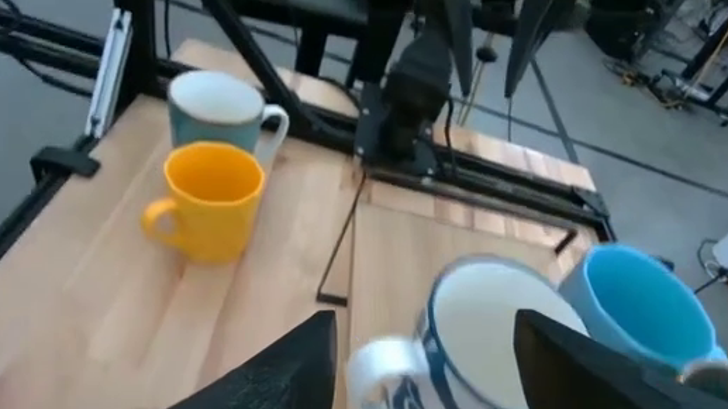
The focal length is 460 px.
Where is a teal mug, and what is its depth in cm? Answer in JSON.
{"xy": [220, 110], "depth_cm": 45.7}
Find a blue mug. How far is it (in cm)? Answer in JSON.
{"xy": [639, 309], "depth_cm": 30.8}
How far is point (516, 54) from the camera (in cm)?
26.3
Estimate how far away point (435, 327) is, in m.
0.198
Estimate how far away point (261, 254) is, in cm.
50.6
